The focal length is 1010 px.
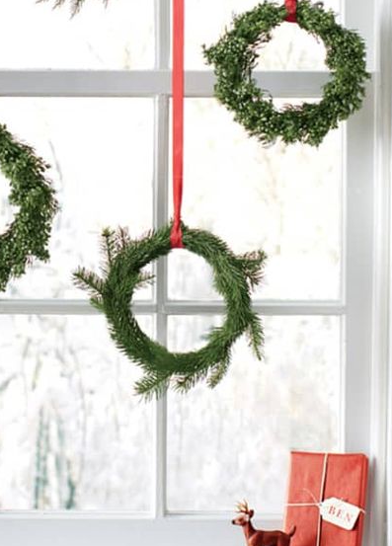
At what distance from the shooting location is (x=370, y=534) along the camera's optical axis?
1914 millimetres

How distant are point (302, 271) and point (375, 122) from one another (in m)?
0.31

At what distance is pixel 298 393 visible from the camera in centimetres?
194

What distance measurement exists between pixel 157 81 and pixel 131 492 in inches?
30.5

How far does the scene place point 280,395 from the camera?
1.94 metres

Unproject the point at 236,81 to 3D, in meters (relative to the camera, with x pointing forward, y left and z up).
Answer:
(1.74, -0.07, 0.33)

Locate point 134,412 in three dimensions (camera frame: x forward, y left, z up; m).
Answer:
(1.93, 0.12, -0.26)

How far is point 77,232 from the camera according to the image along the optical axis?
190 centimetres

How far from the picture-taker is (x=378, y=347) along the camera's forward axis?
1.89m

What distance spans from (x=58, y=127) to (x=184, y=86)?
25 centimetres

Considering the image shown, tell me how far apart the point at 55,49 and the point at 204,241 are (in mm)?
471

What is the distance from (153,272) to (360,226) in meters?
0.40

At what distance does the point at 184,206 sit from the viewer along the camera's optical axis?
191cm

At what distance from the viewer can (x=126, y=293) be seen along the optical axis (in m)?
1.79

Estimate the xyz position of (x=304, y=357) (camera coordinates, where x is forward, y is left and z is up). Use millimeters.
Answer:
(1941, -205, -159)

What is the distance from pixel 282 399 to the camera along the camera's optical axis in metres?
1.94

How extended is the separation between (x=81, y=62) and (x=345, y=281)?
0.65 meters

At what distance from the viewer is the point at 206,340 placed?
1866 millimetres
